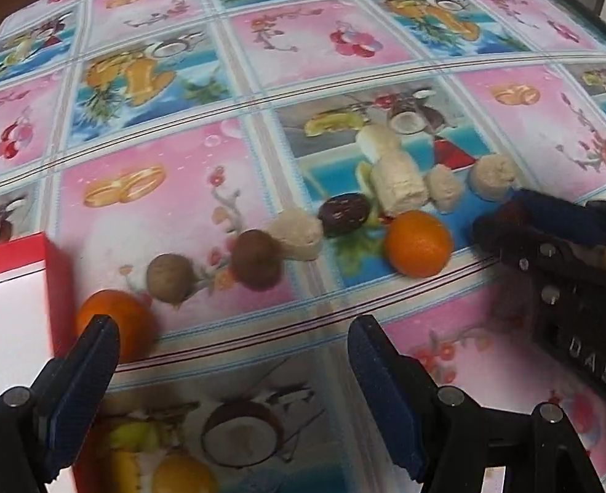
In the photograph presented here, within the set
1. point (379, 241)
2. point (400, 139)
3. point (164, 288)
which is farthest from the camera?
point (400, 139)

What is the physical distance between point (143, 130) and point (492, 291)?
226 mm

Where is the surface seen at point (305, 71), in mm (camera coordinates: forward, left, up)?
(251, -5, 124)

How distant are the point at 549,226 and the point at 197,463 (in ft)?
0.620

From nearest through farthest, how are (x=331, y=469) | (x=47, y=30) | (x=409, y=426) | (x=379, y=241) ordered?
(x=409, y=426)
(x=331, y=469)
(x=379, y=241)
(x=47, y=30)

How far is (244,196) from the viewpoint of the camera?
19.7 cm

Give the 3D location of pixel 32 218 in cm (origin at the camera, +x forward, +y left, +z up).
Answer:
(19.2, 16.6, 1.5)

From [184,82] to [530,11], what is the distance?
1.324 feet

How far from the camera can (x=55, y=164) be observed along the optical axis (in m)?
0.212

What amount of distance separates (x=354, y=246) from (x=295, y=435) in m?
0.091

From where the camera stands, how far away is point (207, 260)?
0.589 feet

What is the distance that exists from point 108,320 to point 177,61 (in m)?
0.241

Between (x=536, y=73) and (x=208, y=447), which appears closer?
(x=208, y=447)

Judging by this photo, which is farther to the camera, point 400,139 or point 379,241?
point 400,139

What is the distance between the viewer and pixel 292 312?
167mm

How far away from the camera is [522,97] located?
0.241 m

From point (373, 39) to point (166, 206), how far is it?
0.213m

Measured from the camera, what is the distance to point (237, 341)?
16.0cm

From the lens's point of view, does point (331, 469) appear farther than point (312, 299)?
No

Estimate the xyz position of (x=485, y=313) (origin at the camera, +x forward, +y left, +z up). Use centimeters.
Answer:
(16.4, -8.8, -3.2)

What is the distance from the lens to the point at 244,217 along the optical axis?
191 millimetres

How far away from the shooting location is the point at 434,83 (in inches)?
9.58

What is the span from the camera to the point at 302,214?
176mm
